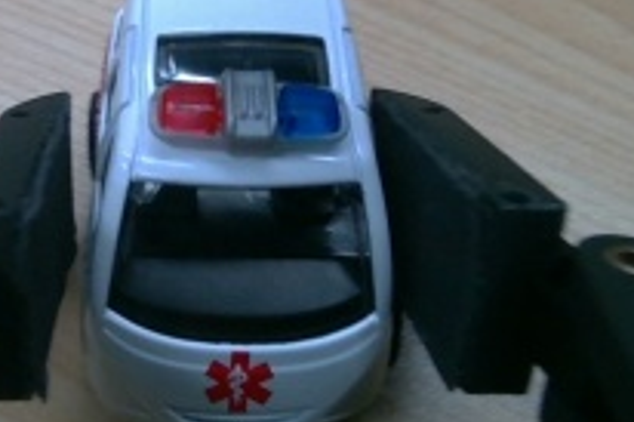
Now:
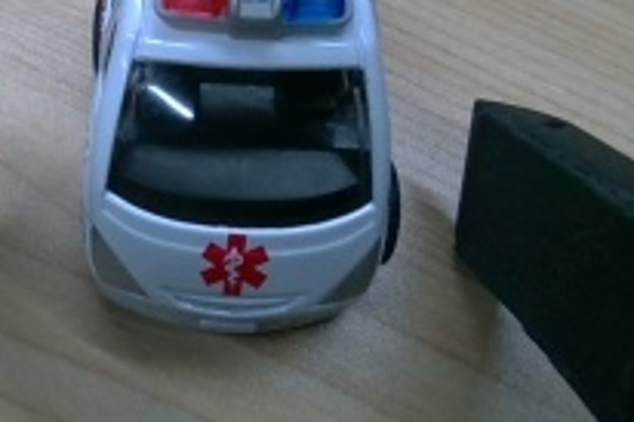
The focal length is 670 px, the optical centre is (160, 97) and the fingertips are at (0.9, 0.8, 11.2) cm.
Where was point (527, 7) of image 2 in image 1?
[534, 123]
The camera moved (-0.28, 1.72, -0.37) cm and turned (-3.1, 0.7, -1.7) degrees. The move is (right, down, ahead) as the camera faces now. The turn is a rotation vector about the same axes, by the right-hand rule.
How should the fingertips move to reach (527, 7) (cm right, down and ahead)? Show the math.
Same point in image 1: (534, 123)
Lens distortion: small
Without the rotation = (534, 123) rotated by (3.1, -0.7, 1.7) degrees = (523, 98)
Shift in y = 98 - 7 = 91 px
Pixels from centre = 98 - 97 = 1 px
Depth = (focal length * move down - pixels from centre * move ahead) / shift = (670 * 1.72 - 1 * (-0.37)) / 91 = (1152.4 - (-0.37)) / 91 = 1152.77 / 91 = 12.7 cm
Right of the camera = (x - centre x) * depth / focal length = (527 - 160) * 12.7 / 670 = 7.0 cm
Down from the camera = (y - centre y) * depth / focal length = (7 - 97) * 12.7 / 670 = -1.7 cm
From the fingertips = (right, down, depth) - fingertips = (7.0, -1.7, 12.7) - (0.9, 0.8, 11.2) = (6.1, -2.5, 1.5) cm
Would closing now pinch that exact spot? no
